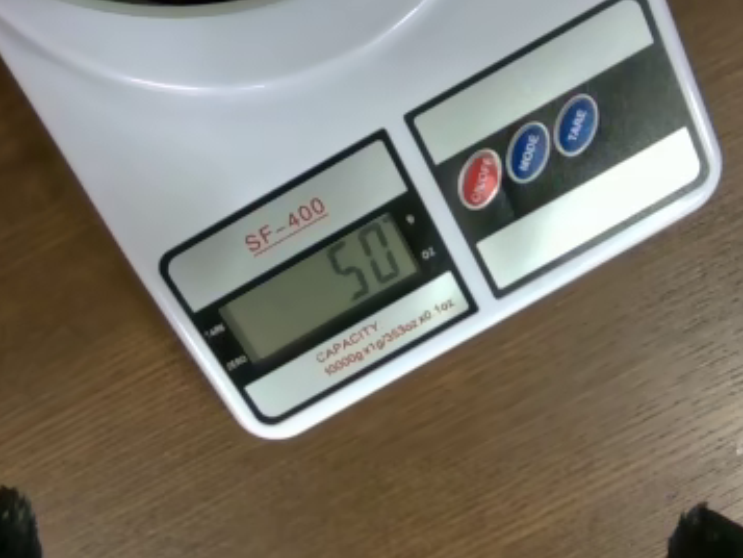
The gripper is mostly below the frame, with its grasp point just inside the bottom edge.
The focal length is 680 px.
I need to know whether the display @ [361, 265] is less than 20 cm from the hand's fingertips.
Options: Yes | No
Yes
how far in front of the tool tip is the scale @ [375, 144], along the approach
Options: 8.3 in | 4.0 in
4.0 in
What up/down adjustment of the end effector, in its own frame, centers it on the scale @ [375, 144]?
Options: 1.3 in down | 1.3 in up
1.3 in up
